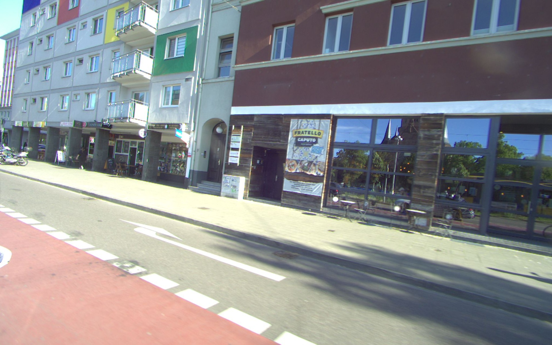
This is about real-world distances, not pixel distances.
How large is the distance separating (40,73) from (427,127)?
3356cm

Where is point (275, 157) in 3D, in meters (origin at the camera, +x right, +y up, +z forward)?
(-0.06, 1.06, 14.07)

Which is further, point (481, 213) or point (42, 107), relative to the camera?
point (42, 107)

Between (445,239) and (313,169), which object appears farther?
(313,169)

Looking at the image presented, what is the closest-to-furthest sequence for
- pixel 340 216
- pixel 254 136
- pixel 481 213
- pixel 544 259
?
pixel 544 259, pixel 481 213, pixel 340 216, pixel 254 136

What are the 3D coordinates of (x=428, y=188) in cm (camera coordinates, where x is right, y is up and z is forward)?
(506, -27, 948)

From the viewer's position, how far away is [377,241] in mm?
7707

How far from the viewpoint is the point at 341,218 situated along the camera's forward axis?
11.0 metres

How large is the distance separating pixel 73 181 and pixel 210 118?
7400mm

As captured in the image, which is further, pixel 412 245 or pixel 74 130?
pixel 74 130

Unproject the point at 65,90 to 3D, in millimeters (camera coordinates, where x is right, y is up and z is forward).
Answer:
(-18045, 7341, 24154)

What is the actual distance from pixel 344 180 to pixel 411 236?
7531 millimetres

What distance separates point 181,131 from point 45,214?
9.43 meters

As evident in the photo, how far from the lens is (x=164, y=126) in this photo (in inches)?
652

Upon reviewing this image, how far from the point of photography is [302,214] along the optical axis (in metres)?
11.2

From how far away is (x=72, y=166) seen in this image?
76.3 ft

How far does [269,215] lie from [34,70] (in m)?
31.7

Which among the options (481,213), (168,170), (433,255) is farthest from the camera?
(168,170)

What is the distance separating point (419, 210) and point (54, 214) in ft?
34.9

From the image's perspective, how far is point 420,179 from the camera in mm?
9608

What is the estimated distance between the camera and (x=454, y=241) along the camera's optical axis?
872 centimetres

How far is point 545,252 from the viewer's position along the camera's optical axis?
26.0 feet

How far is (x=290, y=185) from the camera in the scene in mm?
12223
